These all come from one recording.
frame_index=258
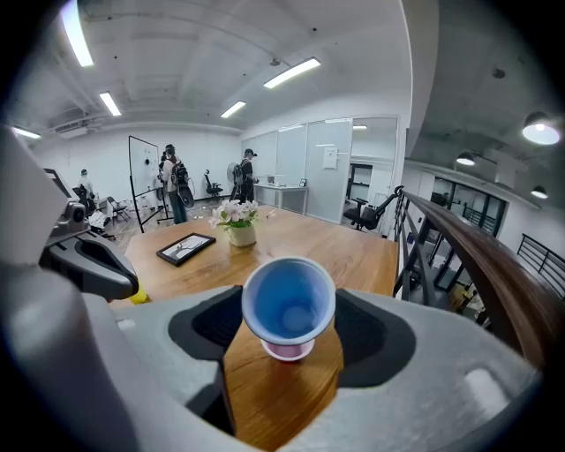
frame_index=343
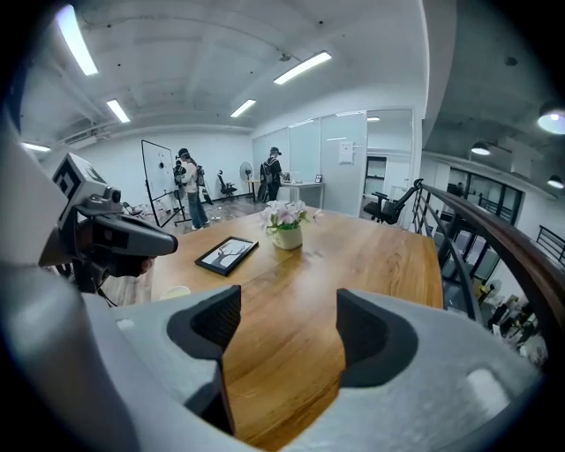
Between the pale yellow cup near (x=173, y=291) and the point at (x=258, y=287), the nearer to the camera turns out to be the pale yellow cup near (x=173, y=291).
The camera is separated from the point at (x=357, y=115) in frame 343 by 2.2 m.
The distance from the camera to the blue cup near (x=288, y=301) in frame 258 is 0.1 m.
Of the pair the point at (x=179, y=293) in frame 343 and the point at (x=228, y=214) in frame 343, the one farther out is the point at (x=228, y=214) in frame 343.
